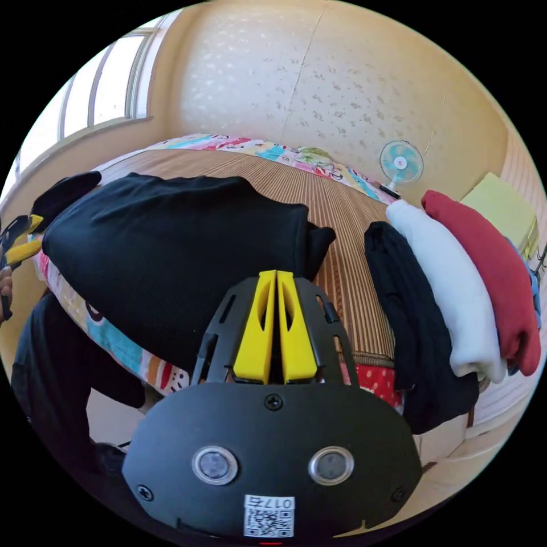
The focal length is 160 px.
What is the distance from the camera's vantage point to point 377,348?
0.185m

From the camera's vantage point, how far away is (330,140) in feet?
3.653

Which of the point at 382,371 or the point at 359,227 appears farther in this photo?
the point at 359,227

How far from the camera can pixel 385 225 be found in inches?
11.16

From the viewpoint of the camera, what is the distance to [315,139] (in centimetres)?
113.8

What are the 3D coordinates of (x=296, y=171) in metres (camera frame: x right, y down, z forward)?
(0.111, -0.515, 0.665)

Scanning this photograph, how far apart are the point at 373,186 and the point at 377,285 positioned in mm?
1301

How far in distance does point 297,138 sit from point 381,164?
0.822 meters

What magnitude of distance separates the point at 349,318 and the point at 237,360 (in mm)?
190

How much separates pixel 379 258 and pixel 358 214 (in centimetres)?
28.3

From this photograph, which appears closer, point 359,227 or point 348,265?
point 348,265

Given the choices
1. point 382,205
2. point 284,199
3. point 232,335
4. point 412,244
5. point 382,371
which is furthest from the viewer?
point 382,205

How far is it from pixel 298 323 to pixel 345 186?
0.920 m

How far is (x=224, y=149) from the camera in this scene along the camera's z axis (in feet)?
2.442

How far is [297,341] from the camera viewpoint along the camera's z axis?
71 mm

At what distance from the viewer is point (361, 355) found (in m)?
0.174

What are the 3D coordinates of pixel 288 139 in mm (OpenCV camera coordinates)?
(138, -1318, 1181)

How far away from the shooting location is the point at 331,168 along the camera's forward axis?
0.960m

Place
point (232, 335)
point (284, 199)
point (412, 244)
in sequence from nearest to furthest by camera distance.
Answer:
point (232, 335)
point (412, 244)
point (284, 199)

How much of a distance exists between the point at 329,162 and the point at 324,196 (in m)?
0.821

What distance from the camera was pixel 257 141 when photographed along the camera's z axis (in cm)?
114.7

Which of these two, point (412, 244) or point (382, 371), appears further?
point (412, 244)

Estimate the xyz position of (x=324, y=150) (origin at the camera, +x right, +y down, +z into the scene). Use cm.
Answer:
(49.1, -122.4, 119.9)
